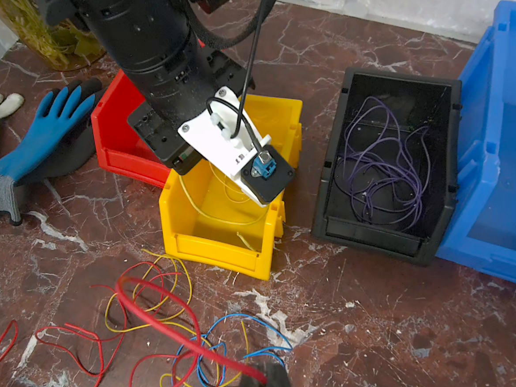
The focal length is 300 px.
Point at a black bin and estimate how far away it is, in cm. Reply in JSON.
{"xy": [423, 100], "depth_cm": 33.7}
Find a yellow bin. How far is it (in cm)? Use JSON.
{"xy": [220, 231], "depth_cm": 36.5}
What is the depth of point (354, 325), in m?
0.31
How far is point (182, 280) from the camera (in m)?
0.35
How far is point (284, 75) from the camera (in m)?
0.45
